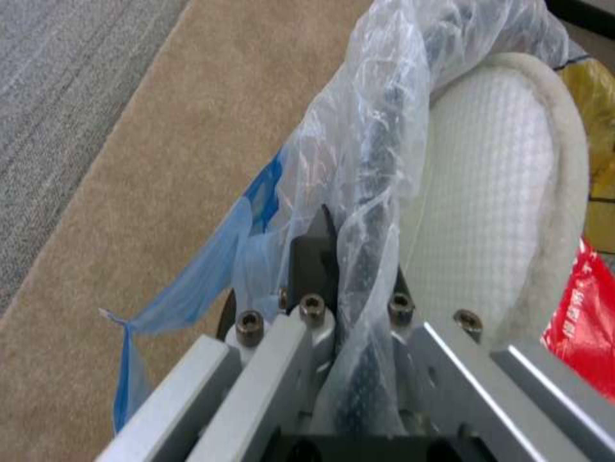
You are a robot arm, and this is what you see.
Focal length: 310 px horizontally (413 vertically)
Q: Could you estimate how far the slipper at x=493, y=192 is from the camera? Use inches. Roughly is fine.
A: Roughly 5 in.
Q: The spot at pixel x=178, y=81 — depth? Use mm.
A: Roughly 550 mm.
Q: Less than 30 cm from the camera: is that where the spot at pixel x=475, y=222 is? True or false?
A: True.
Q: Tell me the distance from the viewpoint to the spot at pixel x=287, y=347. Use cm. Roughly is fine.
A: Roughly 8 cm.
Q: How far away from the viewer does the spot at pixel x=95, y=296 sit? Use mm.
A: Roughly 381 mm.
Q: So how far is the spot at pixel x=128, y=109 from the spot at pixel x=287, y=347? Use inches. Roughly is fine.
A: Roughly 21 in.
